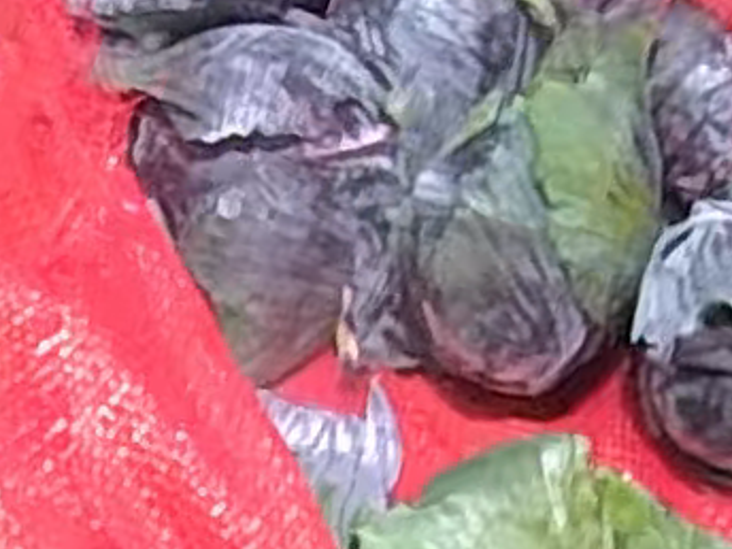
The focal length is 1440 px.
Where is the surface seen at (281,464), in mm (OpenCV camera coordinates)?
(-31, 70, 529)

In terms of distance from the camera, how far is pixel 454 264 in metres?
0.64

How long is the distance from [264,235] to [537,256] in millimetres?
123

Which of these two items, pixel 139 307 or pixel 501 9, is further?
pixel 501 9

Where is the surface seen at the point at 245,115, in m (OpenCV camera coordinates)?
(-0.056, -0.073, 0.664)

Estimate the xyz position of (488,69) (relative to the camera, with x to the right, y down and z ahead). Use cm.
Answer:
(6.4, -10.8, 75.4)

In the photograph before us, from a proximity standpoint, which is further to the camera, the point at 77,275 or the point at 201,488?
the point at 77,275

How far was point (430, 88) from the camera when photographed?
2.491 feet

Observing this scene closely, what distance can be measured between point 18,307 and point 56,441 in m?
0.07

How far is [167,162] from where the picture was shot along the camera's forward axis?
679mm

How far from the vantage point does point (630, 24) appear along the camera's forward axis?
0.72 meters

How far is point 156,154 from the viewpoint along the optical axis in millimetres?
683

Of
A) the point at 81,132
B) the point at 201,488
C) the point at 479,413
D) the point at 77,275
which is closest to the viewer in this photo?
the point at 201,488

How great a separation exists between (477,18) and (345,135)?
0.366ft

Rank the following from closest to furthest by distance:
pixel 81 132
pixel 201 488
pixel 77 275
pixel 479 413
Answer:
pixel 201 488 < pixel 77 275 < pixel 81 132 < pixel 479 413

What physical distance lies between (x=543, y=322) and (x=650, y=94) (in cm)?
13.6

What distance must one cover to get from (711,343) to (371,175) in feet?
0.61

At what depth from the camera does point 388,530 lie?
1.982ft

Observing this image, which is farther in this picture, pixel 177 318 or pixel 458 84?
pixel 458 84

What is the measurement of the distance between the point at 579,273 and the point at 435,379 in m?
0.11

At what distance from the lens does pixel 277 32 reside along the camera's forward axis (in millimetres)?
714

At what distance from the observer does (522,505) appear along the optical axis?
61.0 cm

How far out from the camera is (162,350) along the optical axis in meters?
0.56
